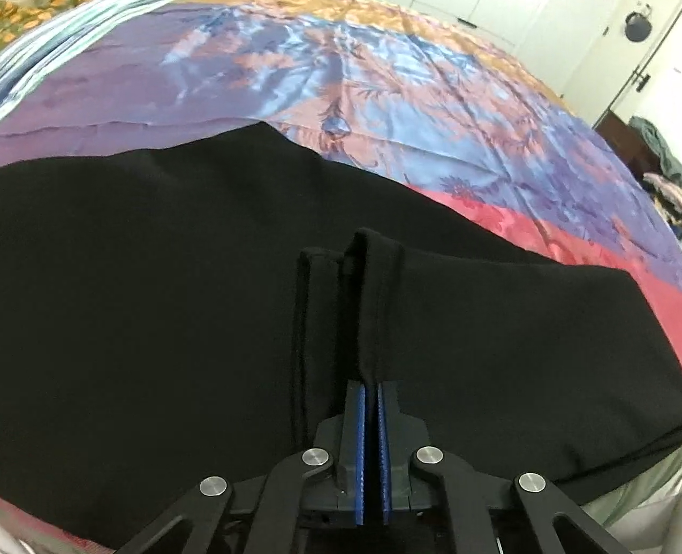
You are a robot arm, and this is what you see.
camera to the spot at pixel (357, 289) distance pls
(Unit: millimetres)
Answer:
About 149 millimetres.
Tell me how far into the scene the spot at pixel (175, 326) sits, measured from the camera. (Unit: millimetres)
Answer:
Close to 128 millimetres.
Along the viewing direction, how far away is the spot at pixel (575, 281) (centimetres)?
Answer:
Estimated at 19 centimetres.
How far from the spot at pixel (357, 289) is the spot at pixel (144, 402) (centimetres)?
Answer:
10 centimetres
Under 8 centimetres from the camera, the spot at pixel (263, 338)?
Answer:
No
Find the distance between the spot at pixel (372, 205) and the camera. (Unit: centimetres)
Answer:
Estimated at 19 centimetres.
